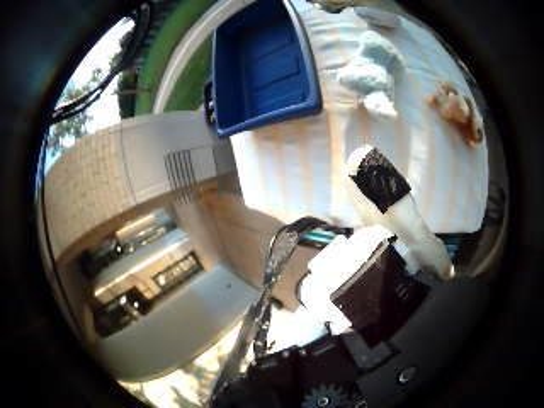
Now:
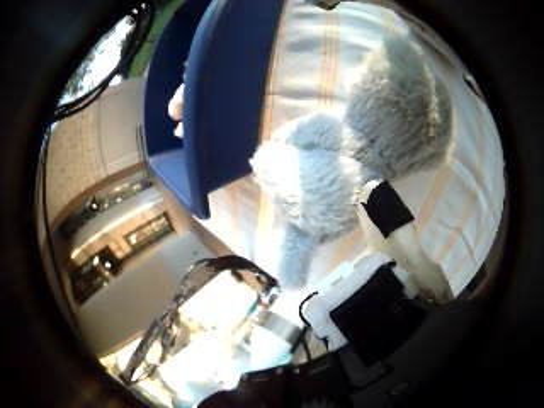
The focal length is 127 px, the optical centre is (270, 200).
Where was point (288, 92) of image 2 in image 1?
[329, 66]
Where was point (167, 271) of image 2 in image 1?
[200, 307]
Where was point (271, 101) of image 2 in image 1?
[321, 71]
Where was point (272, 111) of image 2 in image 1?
[324, 75]
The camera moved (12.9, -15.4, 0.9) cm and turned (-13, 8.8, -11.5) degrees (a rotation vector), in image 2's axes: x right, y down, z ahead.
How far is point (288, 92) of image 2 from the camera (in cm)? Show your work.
Same point in image 1: (329, 66)
Lens distortion: too large to triangulate
Estimated depth ≈ 10.3 cm
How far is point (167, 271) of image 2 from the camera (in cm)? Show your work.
Same point in image 1: (200, 307)
Lens distortion: too large to triangulate
Estimated depth ≈ 255.2 cm
